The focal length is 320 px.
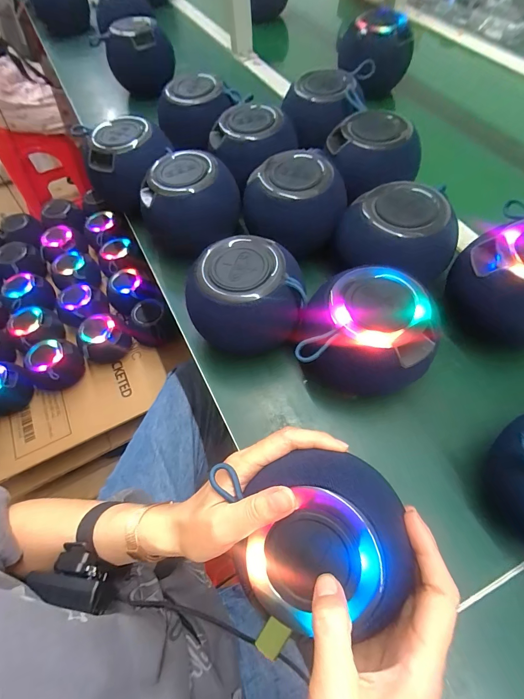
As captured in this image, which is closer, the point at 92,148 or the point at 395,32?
the point at 92,148

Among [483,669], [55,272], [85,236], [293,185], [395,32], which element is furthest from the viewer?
[85,236]

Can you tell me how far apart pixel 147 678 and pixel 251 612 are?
0.785ft

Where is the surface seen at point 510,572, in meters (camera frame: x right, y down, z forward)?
(0.220, 0.199, 0.270)

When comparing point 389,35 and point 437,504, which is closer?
point 437,504

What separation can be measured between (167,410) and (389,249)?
0.45m

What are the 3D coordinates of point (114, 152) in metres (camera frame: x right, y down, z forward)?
(-0.206, -0.269, 0.477)

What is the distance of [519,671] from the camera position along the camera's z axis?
0.23 meters

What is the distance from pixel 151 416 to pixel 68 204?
0.89 metres

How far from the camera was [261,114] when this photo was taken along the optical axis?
49.1 cm

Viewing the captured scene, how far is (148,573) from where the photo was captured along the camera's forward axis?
0.33m

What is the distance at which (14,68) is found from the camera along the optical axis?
130.9 centimetres

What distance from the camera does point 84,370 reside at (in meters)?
0.83

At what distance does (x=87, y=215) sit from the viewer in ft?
3.60

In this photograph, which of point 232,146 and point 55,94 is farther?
point 55,94

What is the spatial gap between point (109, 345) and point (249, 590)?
0.75 m

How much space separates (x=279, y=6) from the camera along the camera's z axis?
0.96m

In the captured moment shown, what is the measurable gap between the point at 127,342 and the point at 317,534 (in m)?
0.78

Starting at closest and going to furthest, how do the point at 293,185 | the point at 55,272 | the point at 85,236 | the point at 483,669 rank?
the point at 483,669 → the point at 293,185 → the point at 55,272 → the point at 85,236

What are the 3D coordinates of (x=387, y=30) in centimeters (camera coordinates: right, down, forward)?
(22.2, -55.9, 63.5)

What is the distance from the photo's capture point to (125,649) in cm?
23.9

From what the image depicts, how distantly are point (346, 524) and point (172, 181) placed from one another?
16.80 inches

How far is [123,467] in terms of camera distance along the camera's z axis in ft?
1.73
